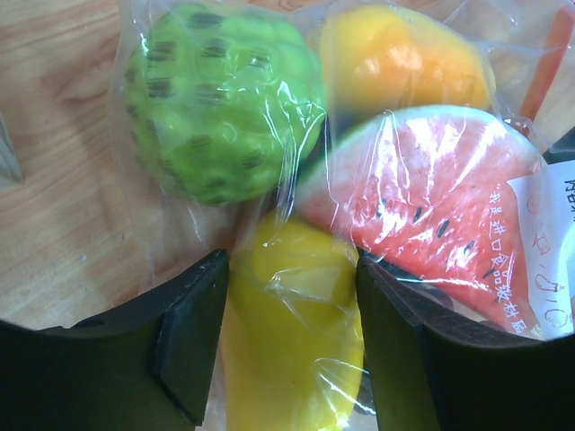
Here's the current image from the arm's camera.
sideways alignment to the green leafy ball at (225, 90)	left by 2.2 centimeters
lateral correction for the watermelon slice at (411, 186)	right
end effector to the watermelon slice at (411, 186) axial	2.1 centimeters
gripper tip distance to the yellow fruit at (292, 337)	3.3 centimeters
